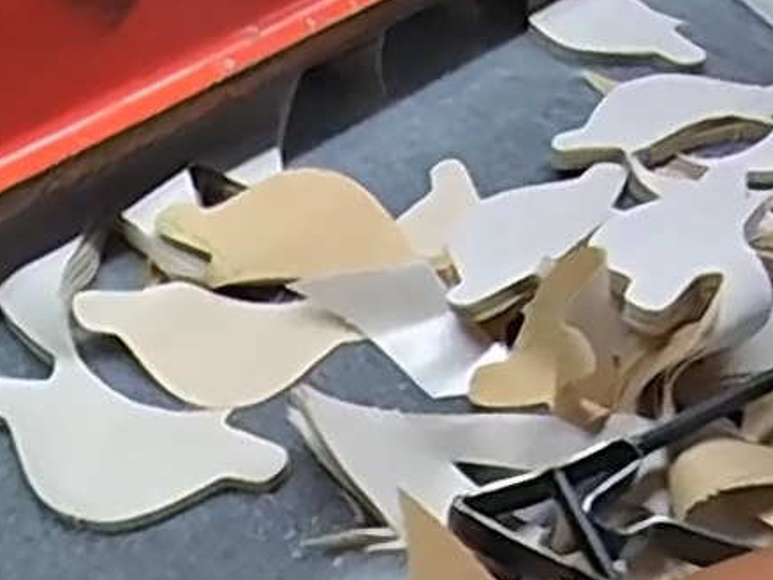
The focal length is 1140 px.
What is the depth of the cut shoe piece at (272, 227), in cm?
65.2
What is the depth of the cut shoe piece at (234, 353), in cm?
62.4
